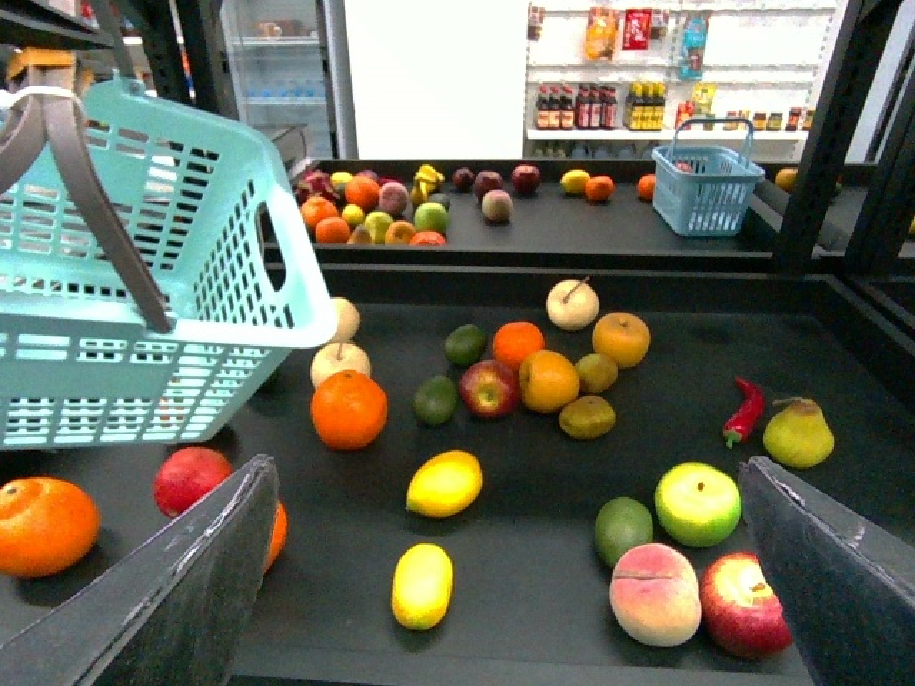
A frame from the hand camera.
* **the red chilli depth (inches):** 29.7
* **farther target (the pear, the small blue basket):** small blue basket
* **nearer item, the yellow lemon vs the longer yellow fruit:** longer yellow fruit
